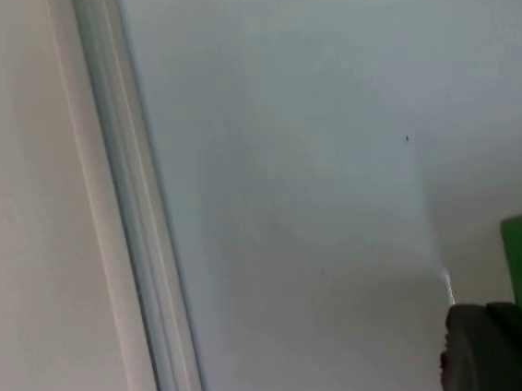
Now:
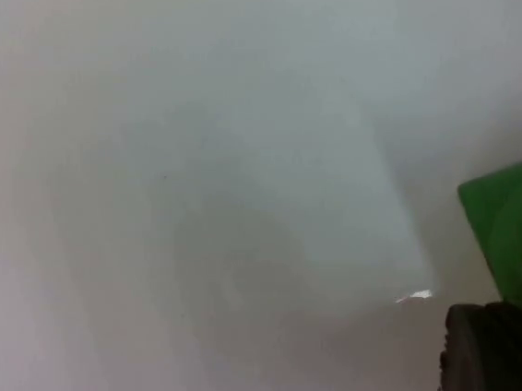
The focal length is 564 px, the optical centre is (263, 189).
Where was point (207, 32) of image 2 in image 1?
out of view
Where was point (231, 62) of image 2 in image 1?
out of view
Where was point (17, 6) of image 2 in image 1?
out of view
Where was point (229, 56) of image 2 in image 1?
out of view
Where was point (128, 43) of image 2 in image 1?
out of view
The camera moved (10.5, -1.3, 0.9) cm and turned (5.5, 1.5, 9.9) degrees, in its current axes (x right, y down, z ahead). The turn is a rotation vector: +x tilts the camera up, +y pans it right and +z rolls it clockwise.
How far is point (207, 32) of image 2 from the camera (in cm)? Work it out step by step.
In image 1: out of view, so can't triangulate
Depth ≈ 15.5 cm
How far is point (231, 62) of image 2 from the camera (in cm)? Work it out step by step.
In image 1: out of view, so can't triangulate
Depth ≈ 15.3 cm
